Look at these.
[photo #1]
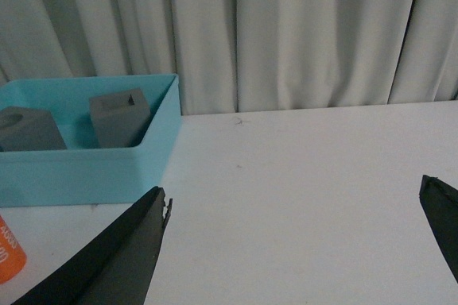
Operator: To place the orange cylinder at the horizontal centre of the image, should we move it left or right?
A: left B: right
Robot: B: right
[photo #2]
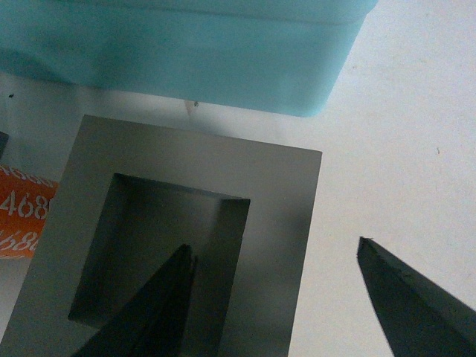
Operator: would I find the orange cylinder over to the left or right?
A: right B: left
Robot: B: left
